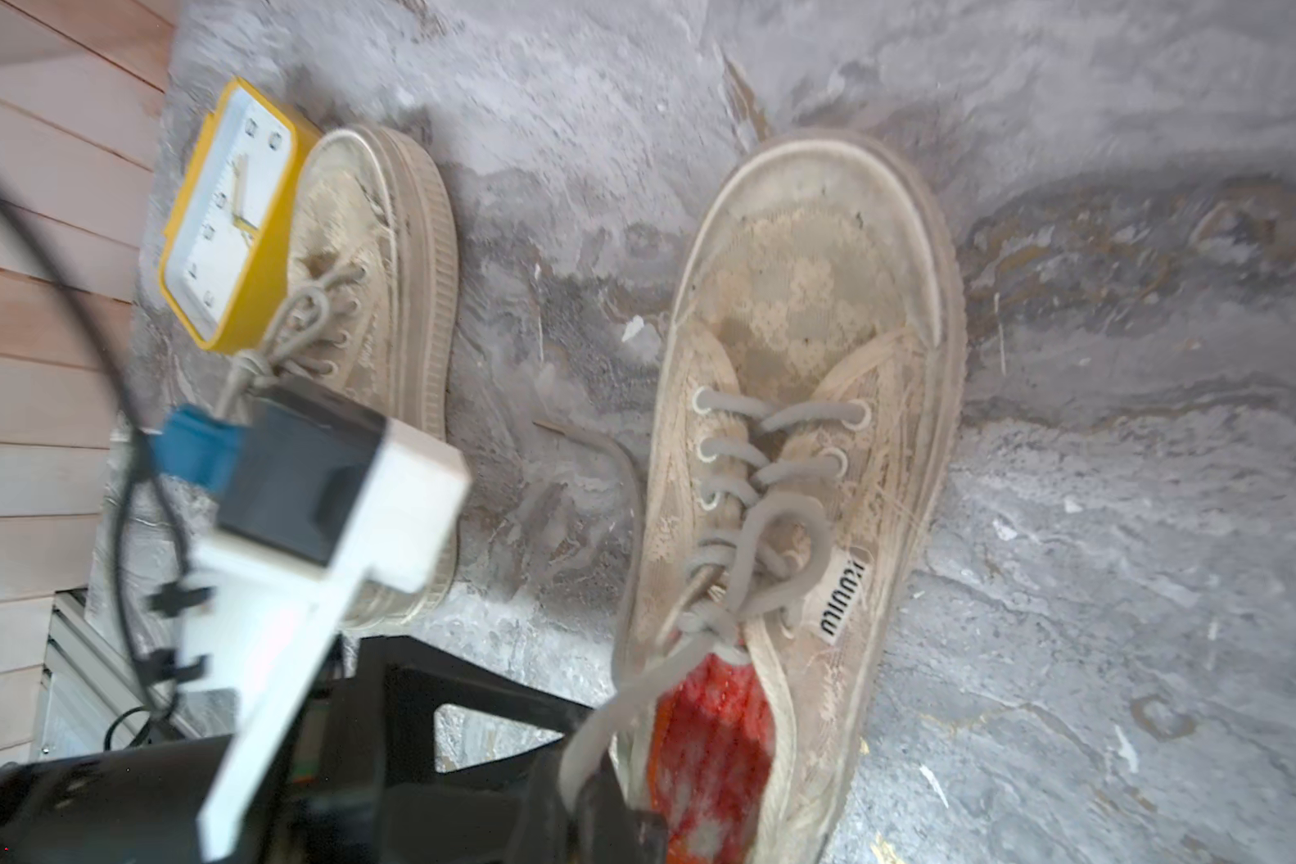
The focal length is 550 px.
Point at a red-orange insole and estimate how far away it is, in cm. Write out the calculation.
Location: (714, 739)
Edge pixels: (649, 759), (764, 785)
Apparent span = sqrt((764 - 649)^2 + (785 - 759)^2) = 118 px
True span: about 3.3 cm
Depth = focal length * true span / apparent span = 550 * 3.3 / 118 = 15.4 cm
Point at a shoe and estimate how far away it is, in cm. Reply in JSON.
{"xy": [817, 337], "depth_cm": 17.2}
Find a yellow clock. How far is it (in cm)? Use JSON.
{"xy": [228, 227], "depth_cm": 35.1}
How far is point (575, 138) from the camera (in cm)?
27.3
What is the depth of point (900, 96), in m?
0.205
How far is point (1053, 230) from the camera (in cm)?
18.3
